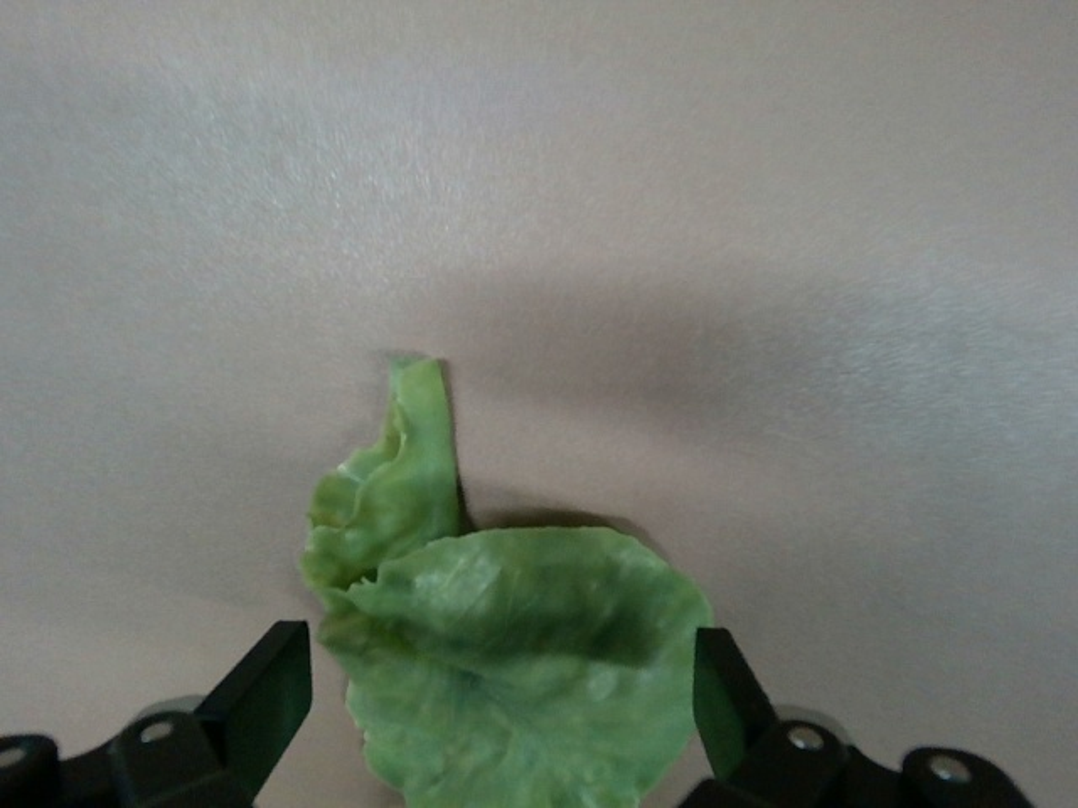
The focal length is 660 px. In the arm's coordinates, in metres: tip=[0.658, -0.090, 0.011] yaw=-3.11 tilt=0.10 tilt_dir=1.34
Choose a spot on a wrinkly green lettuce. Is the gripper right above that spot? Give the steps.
Wrinkly green lettuce: at (514, 660)
Going straight down, the gripper lands at: (503, 657)
Gap right in the picture ≈ 0.003 m
Gap up in the picture ≈ 0.002 m
Picture right, in the arm's axes = (cos(yaw), sin(yaw)) = (cos(-3.11), sin(-3.11)) = (-1.000, -0.032)
Picture up, in the arm's axes = (-sin(yaw), cos(yaw)) = (0.032, -1.000)
Move = gap right · picture right + gap up · picture up = 0.003 · (-1.000, -0.032) + 0.002 · (0.032, -1.000) = (-0.003, -0.002) m
New position = tip + move = (0.658, -0.090) + (-0.003, -0.002) = (0.655, -0.092) m
Length of the move = √((-0.003)² + (-0.002)²) = 0.004 m
Lined up (within 0.02 m)? 0.004 < 0.02, so yes
